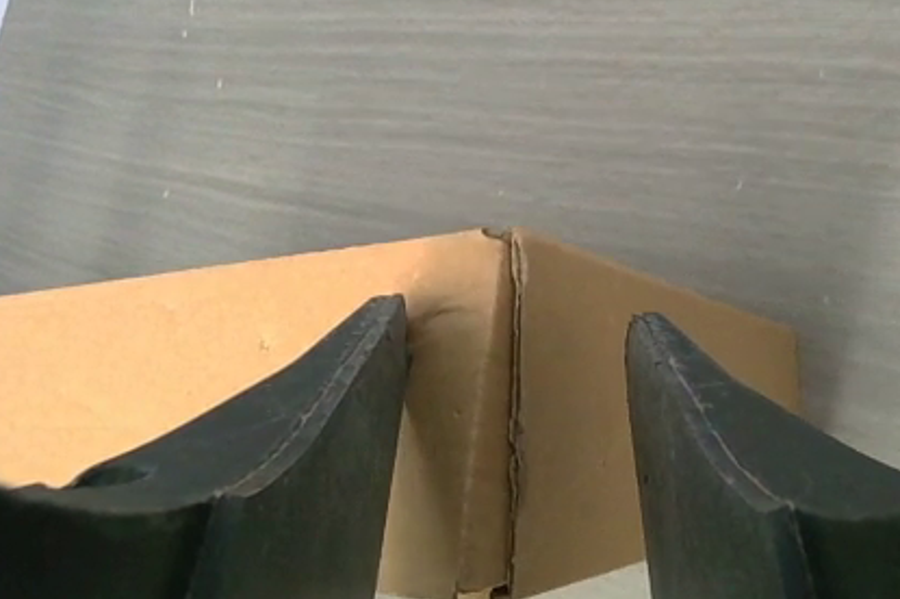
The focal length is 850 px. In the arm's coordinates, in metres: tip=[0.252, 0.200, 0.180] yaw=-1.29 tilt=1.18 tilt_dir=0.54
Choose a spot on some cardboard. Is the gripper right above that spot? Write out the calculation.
Cardboard: at (22, 387)
Going straight down, the gripper lands at: (516, 327)
Gap right in the image ≈ -0.141 m
Gap up in the image ≈ -0.009 m
Image right, in the arm's axes = (cos(yaw), sin(yaw)) = (cos(-1.29), sin(-1.29)) = (0.277, -0.961)
Image up, in the arm's axes = (-sin(yaw), cos(yaw)) = (0.961, 0.277)
Move = gap right · image right + gap up · image up = -0.141 · (0.277, -0.961) + (-0.009) · (0.961, 0.277) = (-0.048, 0.133) m
New position = tip + move = (0.252, 0.200) + (-0.048, 0.133) = (0.204, 0.333) m
Distance to move = √((-0.048)² + 0.133²) = 0.141 m
Lined up (within 0.02 m)? 0.141 ≥ 0.02, so no
